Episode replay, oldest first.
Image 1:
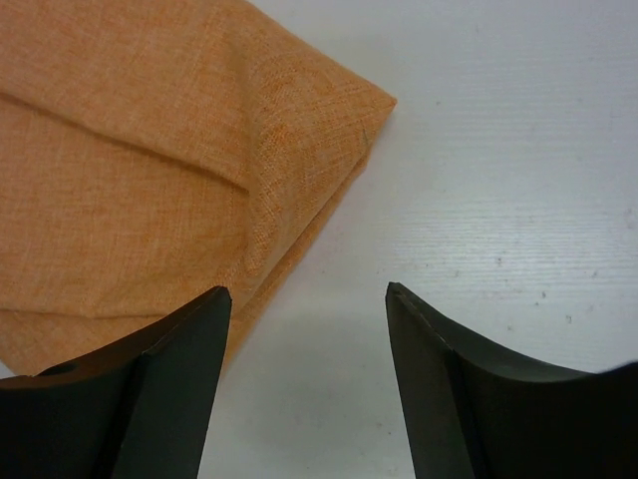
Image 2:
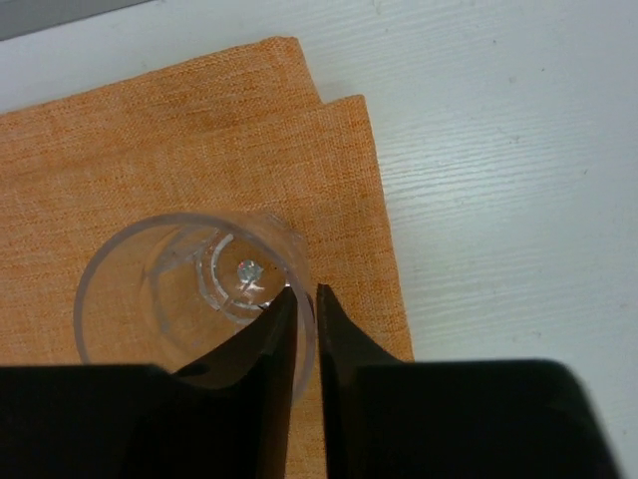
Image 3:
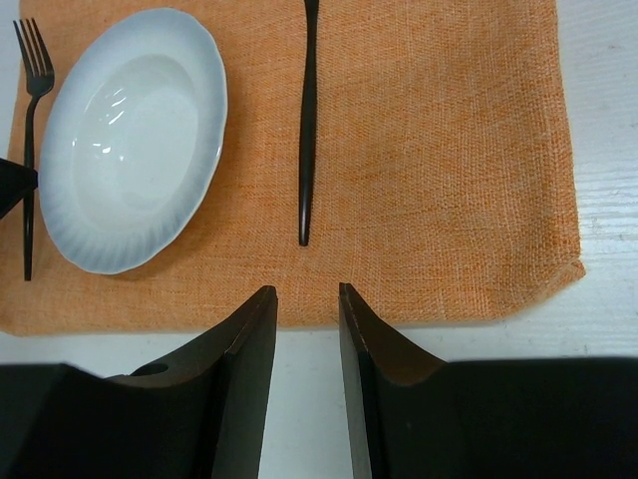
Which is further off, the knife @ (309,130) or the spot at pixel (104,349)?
The spot at pixel (104,349) is further.
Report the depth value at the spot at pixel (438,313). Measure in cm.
I'd say 17.6 centimeters.
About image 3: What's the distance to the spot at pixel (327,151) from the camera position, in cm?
Roughly 22.9 centimeters.
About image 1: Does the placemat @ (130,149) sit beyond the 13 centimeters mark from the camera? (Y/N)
Y.
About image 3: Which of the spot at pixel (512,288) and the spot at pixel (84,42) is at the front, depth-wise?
The nearer one is the spot at pixel (512,288).
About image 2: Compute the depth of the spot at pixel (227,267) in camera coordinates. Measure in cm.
About 20.4 centimeters from the camera.
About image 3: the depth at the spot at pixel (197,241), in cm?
Roughly 25.3 centimeters from the viewpoint.
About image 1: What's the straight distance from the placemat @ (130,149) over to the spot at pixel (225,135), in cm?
Close to 8.3 centimeters.
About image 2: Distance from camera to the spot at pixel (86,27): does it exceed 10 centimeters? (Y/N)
Y.
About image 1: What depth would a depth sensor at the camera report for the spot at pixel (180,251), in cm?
The depth is 27.3 centimeters.
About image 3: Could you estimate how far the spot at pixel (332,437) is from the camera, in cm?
Close to 21.2 centimeters.
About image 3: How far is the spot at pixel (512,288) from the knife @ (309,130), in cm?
Best guess: 14.1 centimeters.
